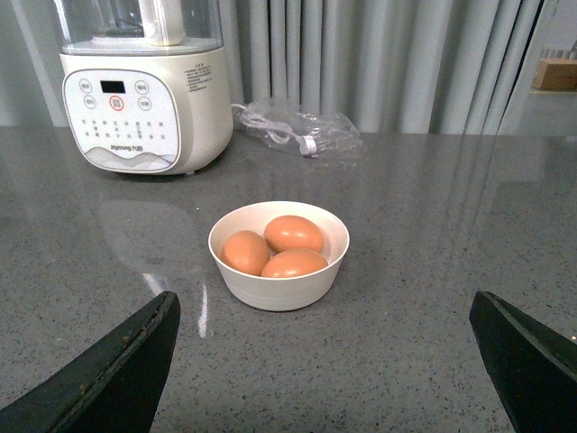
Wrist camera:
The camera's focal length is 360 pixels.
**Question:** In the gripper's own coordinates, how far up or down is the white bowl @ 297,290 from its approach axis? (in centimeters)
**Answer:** 11.0 centimetres down

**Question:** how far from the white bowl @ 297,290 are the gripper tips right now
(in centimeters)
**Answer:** Around 17.2 centimetres

